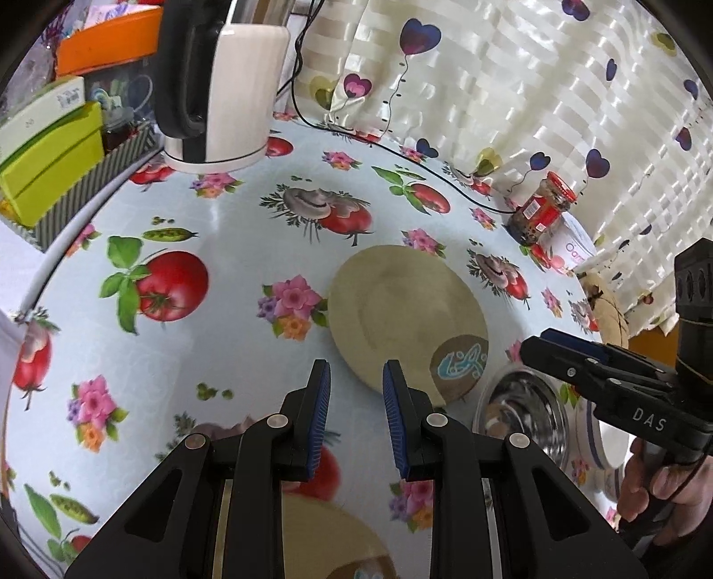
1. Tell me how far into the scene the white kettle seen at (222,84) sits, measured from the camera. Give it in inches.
Estimated at 7.2 in.
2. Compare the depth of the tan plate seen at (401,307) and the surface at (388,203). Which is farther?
The surface at (388,203) is farther.
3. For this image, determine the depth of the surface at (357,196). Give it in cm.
Estimated at 31.5 cm.
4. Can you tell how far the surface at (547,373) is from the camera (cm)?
That's 12.8 cm.
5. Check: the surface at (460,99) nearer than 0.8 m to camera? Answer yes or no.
yes
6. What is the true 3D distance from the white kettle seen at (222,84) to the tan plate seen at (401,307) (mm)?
approx 278 mm
